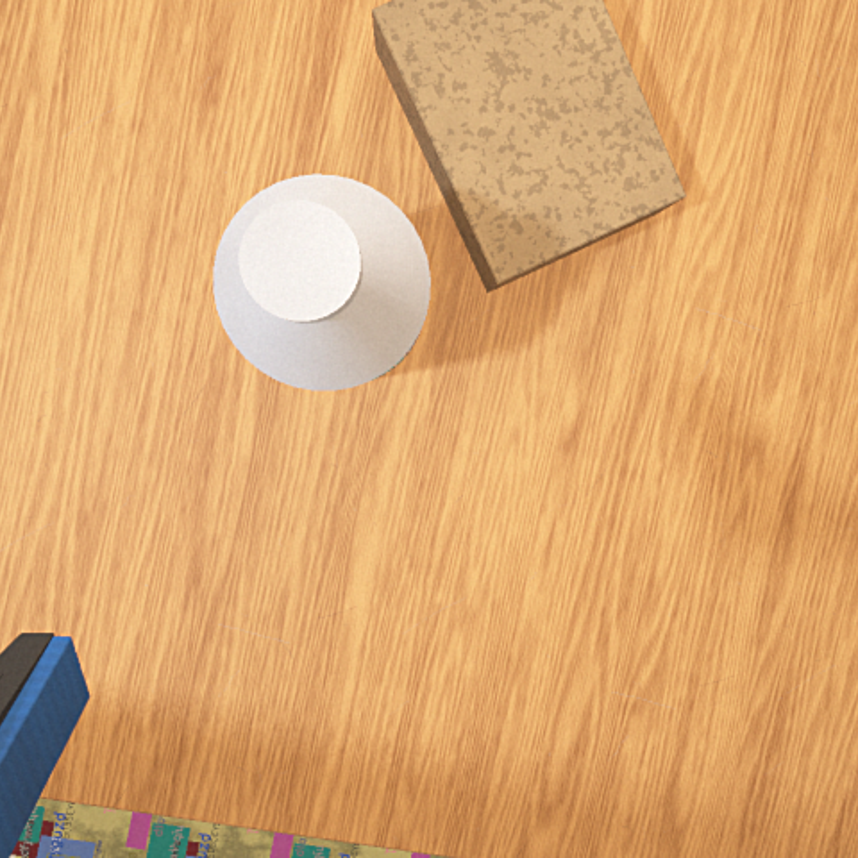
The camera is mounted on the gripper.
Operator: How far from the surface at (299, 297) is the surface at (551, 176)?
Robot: 7 inches
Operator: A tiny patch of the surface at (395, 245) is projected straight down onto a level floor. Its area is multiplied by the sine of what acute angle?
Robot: 28 deg
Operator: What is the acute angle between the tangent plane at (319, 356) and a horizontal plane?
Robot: 62 deg
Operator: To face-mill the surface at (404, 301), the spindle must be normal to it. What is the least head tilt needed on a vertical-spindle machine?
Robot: 62 deg
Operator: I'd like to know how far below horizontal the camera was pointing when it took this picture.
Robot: 85 deg
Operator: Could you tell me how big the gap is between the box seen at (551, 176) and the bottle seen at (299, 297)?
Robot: 1 inch
